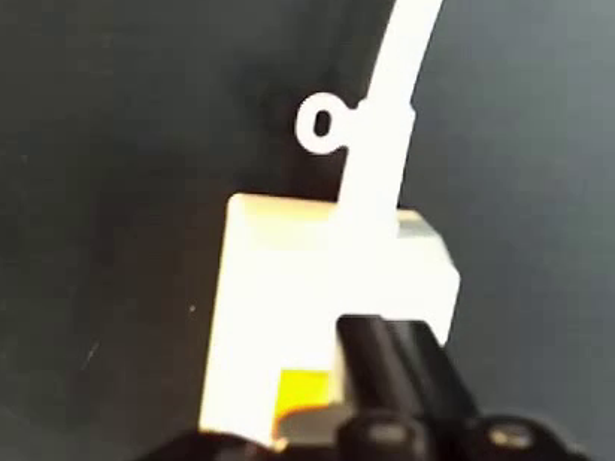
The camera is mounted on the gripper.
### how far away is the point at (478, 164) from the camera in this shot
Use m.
0.276

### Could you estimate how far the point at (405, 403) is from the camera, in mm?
141

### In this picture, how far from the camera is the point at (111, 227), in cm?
27.0

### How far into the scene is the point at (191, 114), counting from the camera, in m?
0.262

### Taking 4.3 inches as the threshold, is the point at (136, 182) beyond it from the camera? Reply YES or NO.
YES

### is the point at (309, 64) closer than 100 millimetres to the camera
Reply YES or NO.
NO

